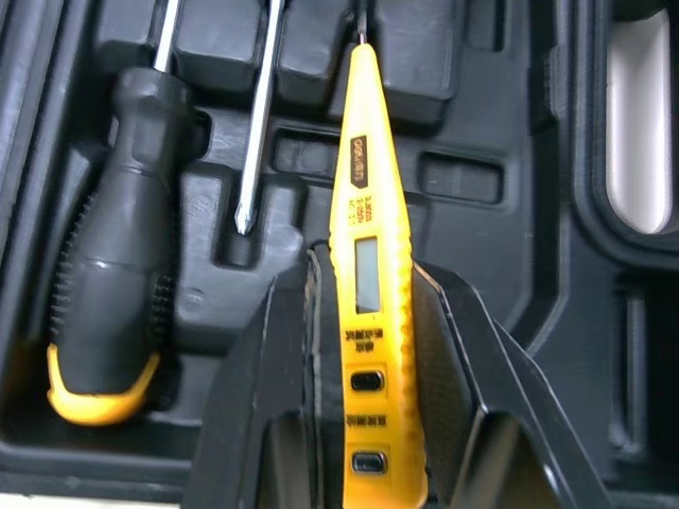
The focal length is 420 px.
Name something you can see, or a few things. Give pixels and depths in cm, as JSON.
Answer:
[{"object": "yellow tester pen", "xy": [366, 287], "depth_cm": 8.5}]

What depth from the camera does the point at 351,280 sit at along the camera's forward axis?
88mm

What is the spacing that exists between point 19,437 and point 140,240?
4.6cm

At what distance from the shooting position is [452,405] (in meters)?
0.063

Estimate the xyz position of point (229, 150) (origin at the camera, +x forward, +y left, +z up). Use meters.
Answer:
(0.107, 0.028, 0.026)

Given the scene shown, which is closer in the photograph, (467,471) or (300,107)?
(467,471)

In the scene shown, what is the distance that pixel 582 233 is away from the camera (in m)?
0.105

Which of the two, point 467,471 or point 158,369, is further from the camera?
point 158,369

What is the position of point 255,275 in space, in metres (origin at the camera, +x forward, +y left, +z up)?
(0.096, 0.019, -0.005)

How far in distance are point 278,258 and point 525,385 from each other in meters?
0.059

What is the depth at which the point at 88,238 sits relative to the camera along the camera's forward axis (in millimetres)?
89

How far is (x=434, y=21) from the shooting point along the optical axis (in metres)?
0.106

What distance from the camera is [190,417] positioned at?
96 mm

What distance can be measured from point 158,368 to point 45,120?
0.062 metres

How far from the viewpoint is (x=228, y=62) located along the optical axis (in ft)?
0.332

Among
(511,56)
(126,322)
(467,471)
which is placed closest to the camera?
(467,471)

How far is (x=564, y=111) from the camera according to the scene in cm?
10.8

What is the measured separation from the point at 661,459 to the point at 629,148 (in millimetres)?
81
